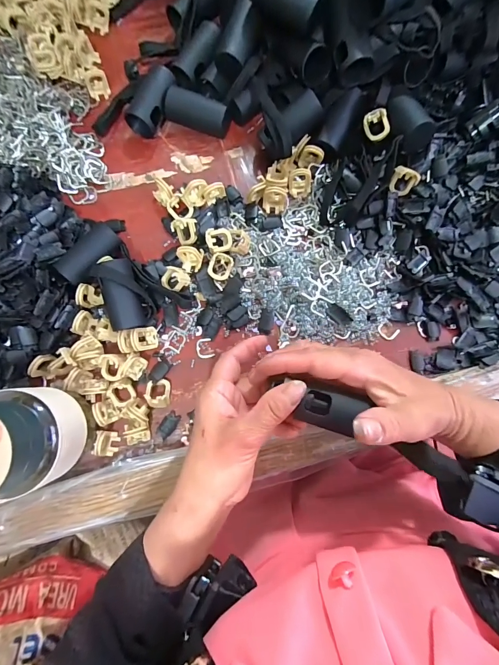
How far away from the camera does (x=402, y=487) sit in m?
0.332

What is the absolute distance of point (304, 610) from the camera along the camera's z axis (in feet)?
0.538

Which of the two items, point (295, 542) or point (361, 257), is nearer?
point (295, 542)

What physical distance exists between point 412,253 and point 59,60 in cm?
40.1

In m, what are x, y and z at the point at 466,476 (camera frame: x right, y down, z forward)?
(0.151, 0.100, 0.225)

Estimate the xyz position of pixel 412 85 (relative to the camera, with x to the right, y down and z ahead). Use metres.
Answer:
(0.158, -0.239, 0.314)

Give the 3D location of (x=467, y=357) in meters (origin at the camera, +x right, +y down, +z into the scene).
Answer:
(0.213, 0.024, 0.316)

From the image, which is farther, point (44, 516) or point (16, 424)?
point (44, 516)

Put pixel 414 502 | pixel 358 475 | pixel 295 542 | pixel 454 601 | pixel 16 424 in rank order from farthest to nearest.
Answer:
pixel 358 475 > pixel 414 502 > pixel 295 542 > pixel 16 424 > pixel 454 601

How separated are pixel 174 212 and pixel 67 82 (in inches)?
7.25

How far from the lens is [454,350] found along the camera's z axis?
31.9 centimetres

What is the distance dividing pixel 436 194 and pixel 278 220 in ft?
0.493

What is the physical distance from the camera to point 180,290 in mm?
314

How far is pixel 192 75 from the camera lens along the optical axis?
324mm

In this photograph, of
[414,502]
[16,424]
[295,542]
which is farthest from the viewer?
[414,502]

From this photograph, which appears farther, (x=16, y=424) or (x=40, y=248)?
(x=40, y=248)

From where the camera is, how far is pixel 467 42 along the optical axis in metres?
0.308

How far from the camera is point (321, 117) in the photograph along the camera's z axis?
1.016 feet

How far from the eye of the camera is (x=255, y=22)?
0.973ft

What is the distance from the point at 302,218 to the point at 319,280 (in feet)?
0.223

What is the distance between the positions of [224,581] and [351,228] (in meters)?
0.314

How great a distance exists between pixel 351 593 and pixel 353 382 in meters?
0.113

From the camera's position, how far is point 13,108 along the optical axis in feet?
1.046
